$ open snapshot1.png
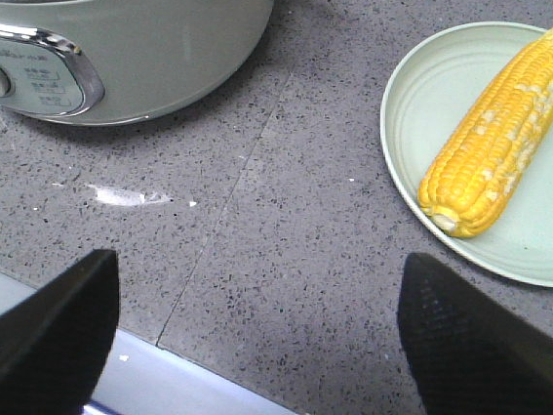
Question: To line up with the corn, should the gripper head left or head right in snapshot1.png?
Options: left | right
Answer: right

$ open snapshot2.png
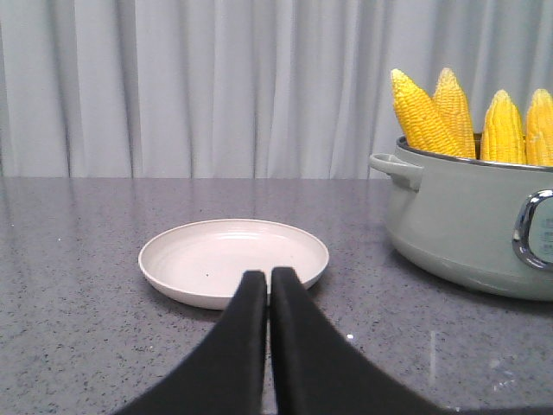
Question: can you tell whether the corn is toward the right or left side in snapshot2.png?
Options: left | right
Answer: right

